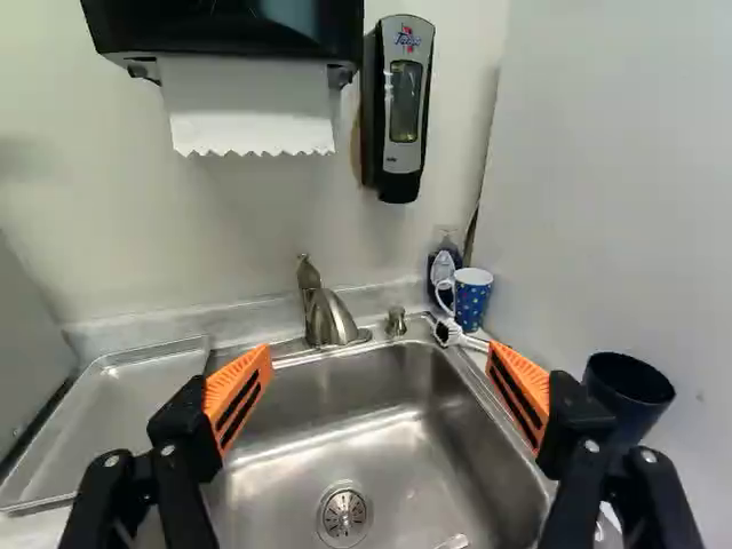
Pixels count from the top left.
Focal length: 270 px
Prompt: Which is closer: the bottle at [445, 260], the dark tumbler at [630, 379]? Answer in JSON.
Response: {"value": "dark tumbler"}

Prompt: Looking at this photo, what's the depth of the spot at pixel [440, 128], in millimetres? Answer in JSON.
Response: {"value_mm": 609}

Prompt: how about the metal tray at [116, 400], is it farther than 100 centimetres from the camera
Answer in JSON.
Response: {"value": false}

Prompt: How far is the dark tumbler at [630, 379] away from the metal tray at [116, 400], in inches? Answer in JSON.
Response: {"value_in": 34.2}

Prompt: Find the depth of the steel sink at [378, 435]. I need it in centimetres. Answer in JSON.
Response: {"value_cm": 65.2}

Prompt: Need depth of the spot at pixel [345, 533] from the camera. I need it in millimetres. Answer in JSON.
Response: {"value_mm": 502}

